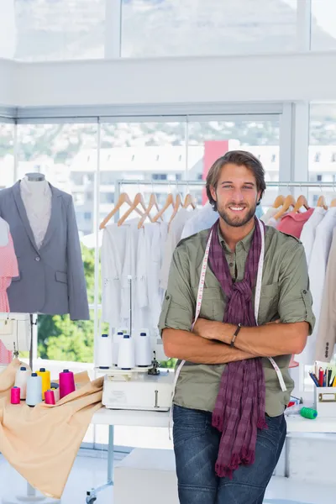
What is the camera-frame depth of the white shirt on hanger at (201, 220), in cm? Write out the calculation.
Edges: (180, 236), (218, 215)
Real span across the view ≈ 23.6 cm
Span in the image = √((218 - 180)² + (236 - 215)²) = 43 px
Focal length ≈ 780 px
Depth = focal length · real span / span in the image = 780 · 23.6 / 43 = 428.1 cm
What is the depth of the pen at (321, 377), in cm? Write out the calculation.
Edges: (321, 367), (321, 386)
Real span across the view ≈ 7.3 cm
Span in the image = 386 - 367 = 19 px
Depth = focal length · real span / span in the image = 780 · 7.3 / 19 = 299.7 cm
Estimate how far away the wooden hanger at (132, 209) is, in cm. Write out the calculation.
Edges: (140, 193), (118, 225)
Real span across the view ≈ 23.2 cm
Span in the image = √((140 - 118)² + (225 - 193)²) = 39 px
Depth = focal length · real span / span in the image = 780 · 23.2 / 39 = 464.0 cm
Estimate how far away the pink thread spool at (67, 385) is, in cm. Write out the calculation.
Edges: (65, 369), (66, 395)
Real span across the view ≈ 10.3 cm
Span in the image = √((66 - 65)² + (395 - 369)²) = 26 px
Depth = focal length · real span / span in the image = 780 · 10.3 / 26 = 309.0 cm
